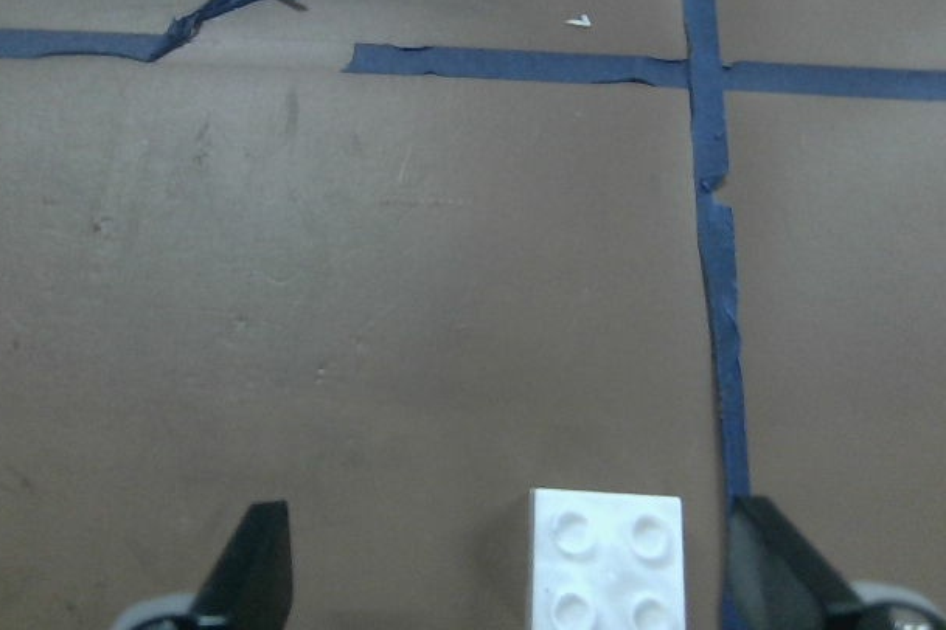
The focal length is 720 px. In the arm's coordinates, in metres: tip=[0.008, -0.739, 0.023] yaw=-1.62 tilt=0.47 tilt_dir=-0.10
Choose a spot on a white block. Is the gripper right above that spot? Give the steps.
White block: pixel (606, 548)
Where the gripper would land: (500, 518)
Offset right in the picture ≈ 0.021 m
Offset up in the picture ≈ -0.007 m
Picture right, in the arm's axes = (cos(yaw), sin(yaw)) = (cos(-1.62), sin(-1.62)) = (-0.049, -0.999)
Picture up, in the arm's axes = (-sin(yaw), cos(yaw)) = (0.999, -0.049)
Move = offset right × picture right + offset up × picture up = 0.021 × (-0.049, -0.999) + (-0.007) × (0.999, -0.049) = (-0.008, -0.021) m
New position = tip + move = (0.008, -0.739) + (-0.008, -0.021) = (0.000, -0.760) m
Distance to move = √((-0.008)² + (-0.021)²) = 0.022 m
Lined up (within 0.02 m)? 0.022 ≥ 0.02, so no
